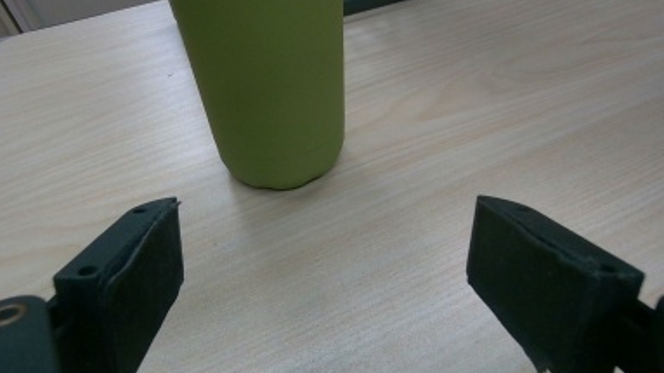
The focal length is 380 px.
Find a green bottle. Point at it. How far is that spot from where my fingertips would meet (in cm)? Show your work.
Where the fingertips would meet: pixel (328, 214), depth ≈ 11.4 cm
Green bottle: pixel (264, 77), depth ≈ 15.4 cm
Forward = object depth − fingertip depth = 15.4 − 11.4 = 4.0 cm
Right of the fingertips ≈ -2.3 cm
Down from the fingertips ≈ -5.3 cm
Straight-line distance = √(forward² + right² + down²) = √(4.0² + (-2.3)² + (-5.3)²) = 7.0 cm
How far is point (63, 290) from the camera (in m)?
0.06
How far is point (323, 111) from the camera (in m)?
0.17
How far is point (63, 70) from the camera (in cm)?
33.7
